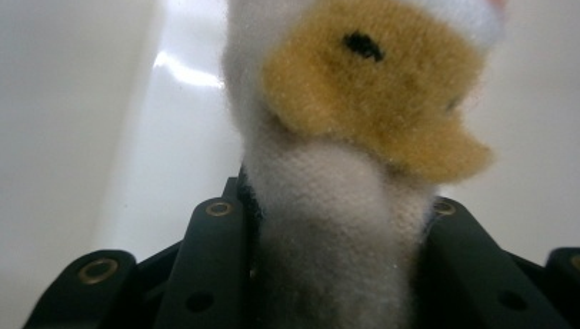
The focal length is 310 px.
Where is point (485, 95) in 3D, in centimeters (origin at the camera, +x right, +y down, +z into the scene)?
(13.1, -4.6, 20.6)

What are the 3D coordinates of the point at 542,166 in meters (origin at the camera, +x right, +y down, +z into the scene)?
(0.170, 0.001, 0.206)

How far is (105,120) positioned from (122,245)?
0.209 ft

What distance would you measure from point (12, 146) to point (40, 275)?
0.207ft

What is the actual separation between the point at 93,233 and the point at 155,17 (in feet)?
0.387

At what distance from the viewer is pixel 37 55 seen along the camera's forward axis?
15.7cm

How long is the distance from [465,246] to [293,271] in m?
0.037

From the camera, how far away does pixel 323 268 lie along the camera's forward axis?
0.064 metres

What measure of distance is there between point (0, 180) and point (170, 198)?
77mm

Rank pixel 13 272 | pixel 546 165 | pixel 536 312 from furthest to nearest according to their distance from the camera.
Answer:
pixel 546 165
pixel 13 272
pixel 536 312

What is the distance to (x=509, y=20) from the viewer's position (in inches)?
8.64

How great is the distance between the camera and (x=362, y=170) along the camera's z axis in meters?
0.065

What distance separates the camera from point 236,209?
3.18 inches

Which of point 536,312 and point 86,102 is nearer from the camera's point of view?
point 536,312

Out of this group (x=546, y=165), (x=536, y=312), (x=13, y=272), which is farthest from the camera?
(x=546, y=165)

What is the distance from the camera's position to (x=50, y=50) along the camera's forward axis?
15.9 cm

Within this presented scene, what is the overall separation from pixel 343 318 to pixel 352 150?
0.113ft

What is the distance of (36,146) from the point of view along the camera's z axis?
0.151 m

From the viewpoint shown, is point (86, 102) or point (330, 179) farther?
point (86, 102)

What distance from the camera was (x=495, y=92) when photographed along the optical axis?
208 millimetres

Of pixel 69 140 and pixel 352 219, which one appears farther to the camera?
pixel 69 140

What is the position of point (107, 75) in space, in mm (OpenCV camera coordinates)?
(-95, -47, 162)

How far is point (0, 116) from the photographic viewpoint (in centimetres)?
15.0
